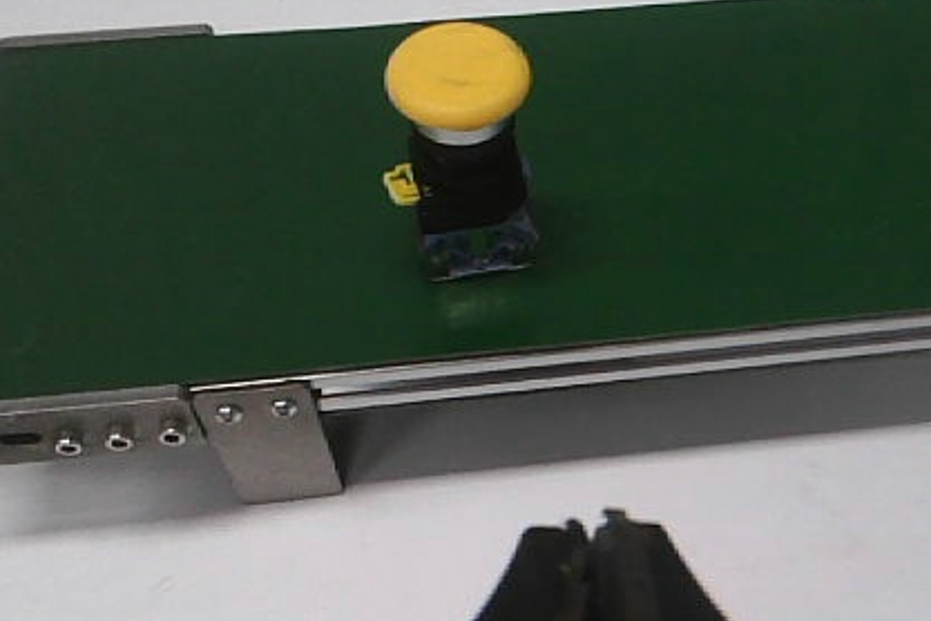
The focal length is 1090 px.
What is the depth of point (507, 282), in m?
0.34
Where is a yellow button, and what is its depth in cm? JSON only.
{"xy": [458, 77], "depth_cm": 29.0}
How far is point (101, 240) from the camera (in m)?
0.34
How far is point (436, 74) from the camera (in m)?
0.29
